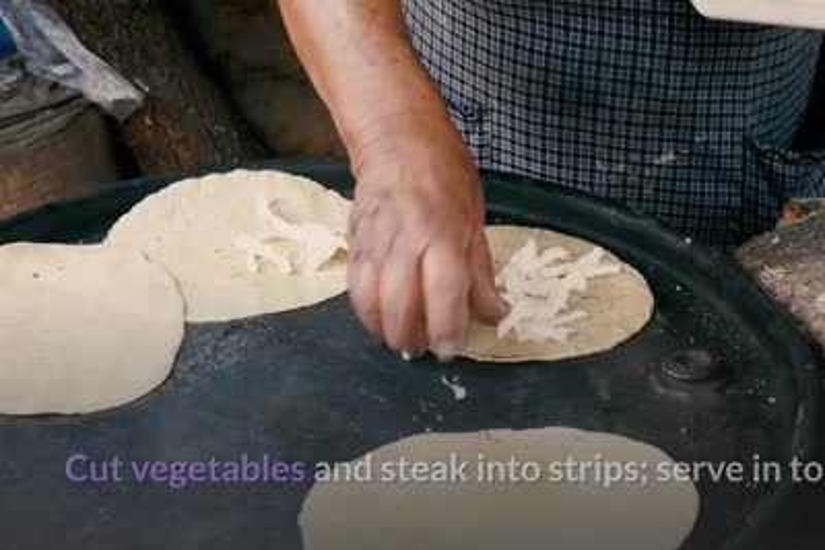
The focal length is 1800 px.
longest dimension the flat tortilla at <217, 233>
Use a full sentence.
Answer:
The estimate for the length of the flat tortilla at <217, 233> is 0.16 m.
i need the depth for the flat tortilla at <217, 233>
Use a full sentence.
Answer:
Measured from the camera, the flat tortilla at <217, 233> is 1.23 m away.
